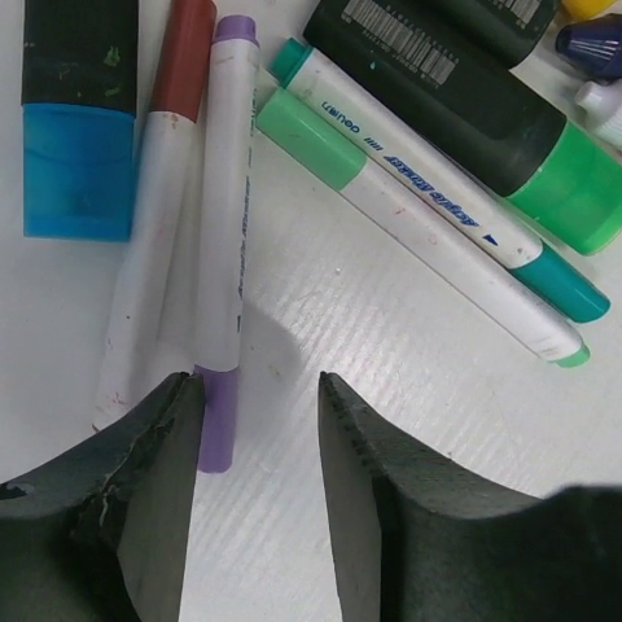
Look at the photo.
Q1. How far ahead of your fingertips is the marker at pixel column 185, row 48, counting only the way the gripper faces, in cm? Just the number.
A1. 5.5

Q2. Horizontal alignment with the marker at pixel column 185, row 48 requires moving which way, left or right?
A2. left

